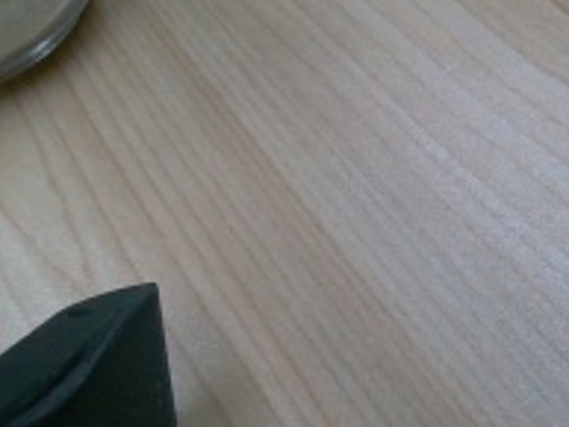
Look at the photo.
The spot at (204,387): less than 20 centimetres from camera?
Yes
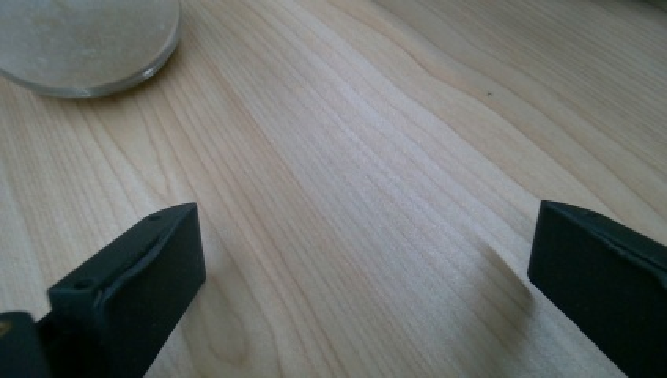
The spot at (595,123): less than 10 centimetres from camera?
No
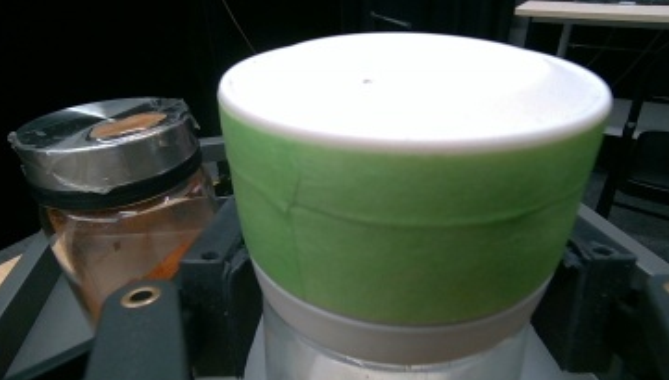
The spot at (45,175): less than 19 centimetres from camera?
Yes
